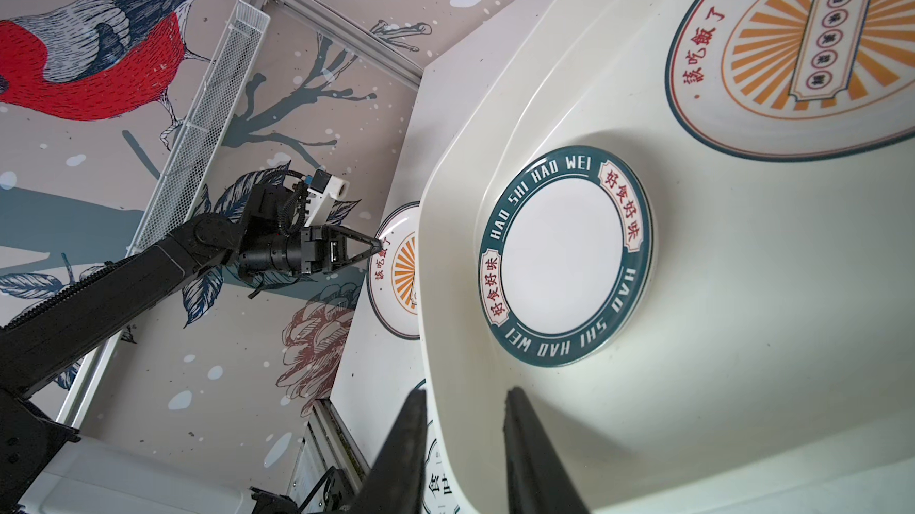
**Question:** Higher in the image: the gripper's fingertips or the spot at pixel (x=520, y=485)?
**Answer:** The gripper's fingertips

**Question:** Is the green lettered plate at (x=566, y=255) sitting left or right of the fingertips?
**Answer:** Right

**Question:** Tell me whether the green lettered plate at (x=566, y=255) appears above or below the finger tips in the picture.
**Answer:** Above

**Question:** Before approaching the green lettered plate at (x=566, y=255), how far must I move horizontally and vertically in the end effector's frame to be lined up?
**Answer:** Right 3.6 inches; down 3.3 inches

